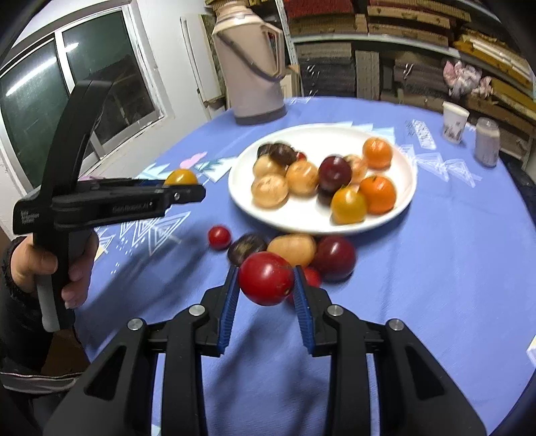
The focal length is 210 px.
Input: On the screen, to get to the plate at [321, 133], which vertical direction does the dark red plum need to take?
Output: up
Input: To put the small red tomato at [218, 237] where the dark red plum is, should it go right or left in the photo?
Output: right
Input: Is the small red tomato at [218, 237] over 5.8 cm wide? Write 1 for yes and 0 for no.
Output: 0
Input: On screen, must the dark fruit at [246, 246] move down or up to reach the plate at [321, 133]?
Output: up
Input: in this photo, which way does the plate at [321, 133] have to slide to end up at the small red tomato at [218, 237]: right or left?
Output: left
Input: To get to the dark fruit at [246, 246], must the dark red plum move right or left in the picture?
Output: left
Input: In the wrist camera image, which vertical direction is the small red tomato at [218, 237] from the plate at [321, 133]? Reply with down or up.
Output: down
